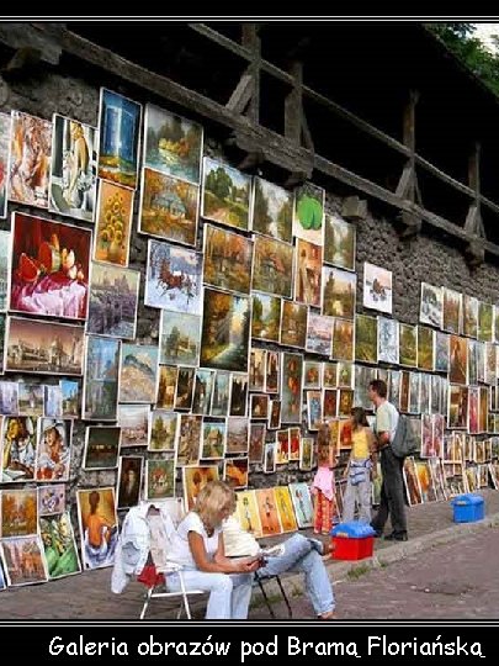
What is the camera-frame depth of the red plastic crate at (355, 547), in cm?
848.4
